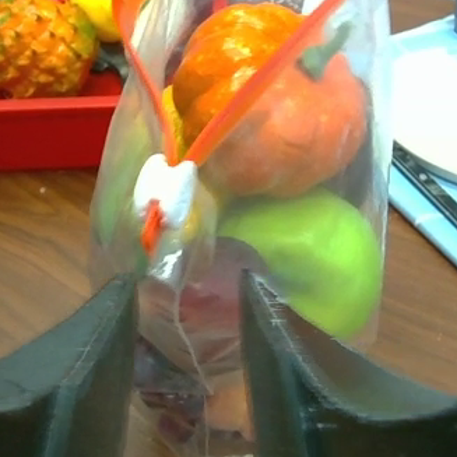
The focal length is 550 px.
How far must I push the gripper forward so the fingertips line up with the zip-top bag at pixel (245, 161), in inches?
1.6
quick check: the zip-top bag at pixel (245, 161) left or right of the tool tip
right
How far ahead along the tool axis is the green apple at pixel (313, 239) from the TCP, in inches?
1.4
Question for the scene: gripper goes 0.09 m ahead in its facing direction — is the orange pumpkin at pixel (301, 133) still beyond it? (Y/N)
N
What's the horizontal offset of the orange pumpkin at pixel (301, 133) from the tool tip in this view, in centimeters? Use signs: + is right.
+3.7
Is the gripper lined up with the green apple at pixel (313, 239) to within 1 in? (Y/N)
N
